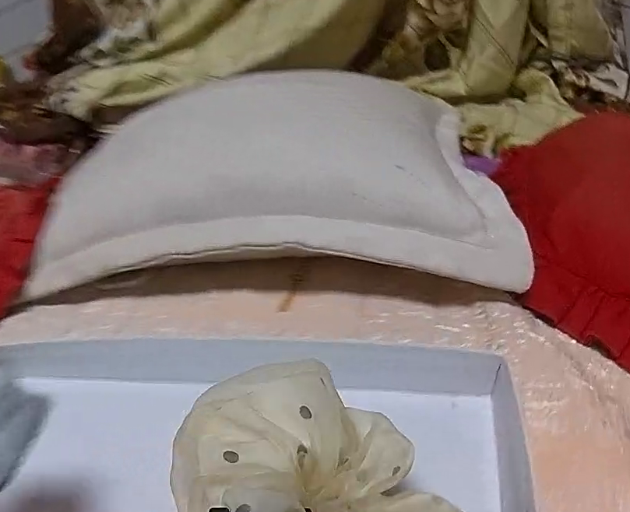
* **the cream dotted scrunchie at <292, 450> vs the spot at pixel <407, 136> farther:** The spot at pixel <407, 136>
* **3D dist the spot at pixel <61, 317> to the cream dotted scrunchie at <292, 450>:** 30.4cm
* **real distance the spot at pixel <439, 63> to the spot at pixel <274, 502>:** 84.8cm
